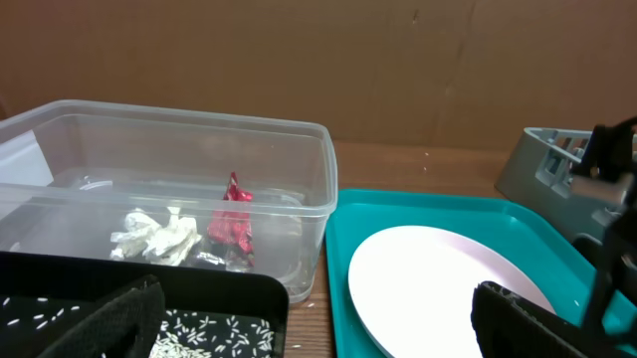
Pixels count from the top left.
**Question:** Find the distance between the surface at (247, 297) and the camera. Roughly is fine.
**Answer:** approximately 10 inches

**Question:** What's the z-distance of the surface at (310, 114) from the camera? Roughly is fine.
**Answer:** approximately 24 inches

**Question:** Checking: how far is the surface at (53, 17) from my camera right now? Roughly is fine.
**Answer:** approximately 20 inches

